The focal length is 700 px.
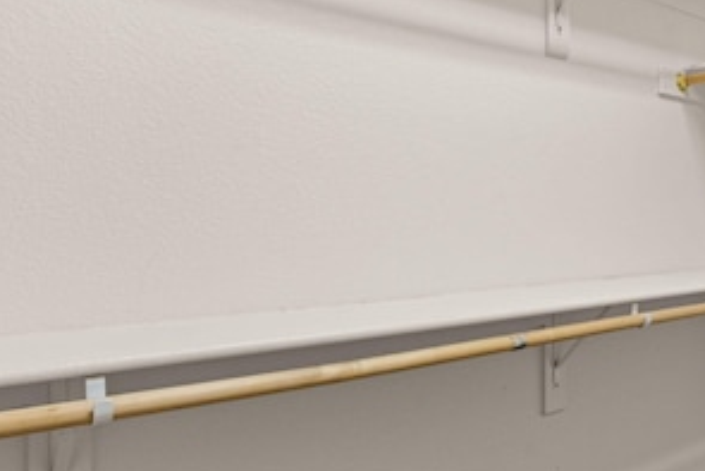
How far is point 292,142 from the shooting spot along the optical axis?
118 centimetres

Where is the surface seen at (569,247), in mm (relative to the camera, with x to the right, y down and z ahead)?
(500, 27, 1533)

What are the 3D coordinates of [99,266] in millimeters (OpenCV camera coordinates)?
(-337, 42, 1036)

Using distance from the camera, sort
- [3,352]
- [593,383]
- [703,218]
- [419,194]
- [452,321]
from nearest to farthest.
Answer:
[3,352] → [452,321] → [419,194] → [593,383] → [703,218]

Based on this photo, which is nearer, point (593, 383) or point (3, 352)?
point (3, 352)

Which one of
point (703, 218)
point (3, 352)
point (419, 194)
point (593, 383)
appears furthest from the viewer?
point (703, 218)

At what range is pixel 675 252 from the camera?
1.77 meters

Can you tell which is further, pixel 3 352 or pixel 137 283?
pixel 137 283

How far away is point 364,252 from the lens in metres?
1.25

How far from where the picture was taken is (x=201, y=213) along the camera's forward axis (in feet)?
3.64

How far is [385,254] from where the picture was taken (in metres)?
1.27

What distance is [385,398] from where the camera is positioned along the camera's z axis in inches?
50.1

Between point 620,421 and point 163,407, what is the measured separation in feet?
3.95

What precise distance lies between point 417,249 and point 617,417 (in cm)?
73

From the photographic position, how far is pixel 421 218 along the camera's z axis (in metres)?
1.31

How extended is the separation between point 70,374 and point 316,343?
0.89 feet

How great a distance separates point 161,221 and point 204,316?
0.51 ft

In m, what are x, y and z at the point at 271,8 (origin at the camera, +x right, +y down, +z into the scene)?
(-0.12, -0.37, 1.16)

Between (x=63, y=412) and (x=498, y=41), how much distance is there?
3.43 feet

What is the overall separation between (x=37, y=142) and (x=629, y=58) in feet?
4.28

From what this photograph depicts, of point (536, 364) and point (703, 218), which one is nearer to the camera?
point (536, 364)

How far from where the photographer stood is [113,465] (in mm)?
1046

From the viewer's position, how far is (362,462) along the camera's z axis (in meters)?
1.25
